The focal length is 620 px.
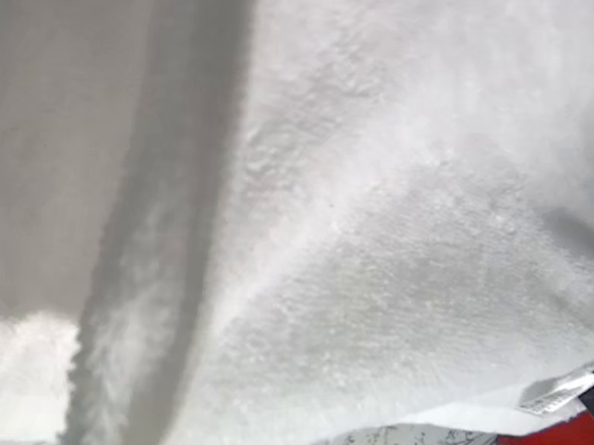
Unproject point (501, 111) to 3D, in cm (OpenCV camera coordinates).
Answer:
(5.5, -3.2, 21.6)

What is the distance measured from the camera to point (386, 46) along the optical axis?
151mm

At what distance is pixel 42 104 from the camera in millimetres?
116

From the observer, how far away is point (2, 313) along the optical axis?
138 mm

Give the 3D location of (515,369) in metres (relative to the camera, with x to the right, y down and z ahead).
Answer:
(0.075, 0.051, 0.286)

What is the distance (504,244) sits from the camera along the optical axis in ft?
0.85

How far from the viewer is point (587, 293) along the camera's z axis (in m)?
0.31

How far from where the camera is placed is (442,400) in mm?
256

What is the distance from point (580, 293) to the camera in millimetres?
309

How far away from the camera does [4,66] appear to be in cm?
10.6

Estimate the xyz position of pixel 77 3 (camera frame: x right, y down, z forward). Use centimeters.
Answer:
(-4.0, -3.9, 11.0)

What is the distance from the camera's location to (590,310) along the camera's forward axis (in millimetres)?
318

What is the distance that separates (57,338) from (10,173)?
0.05 metres
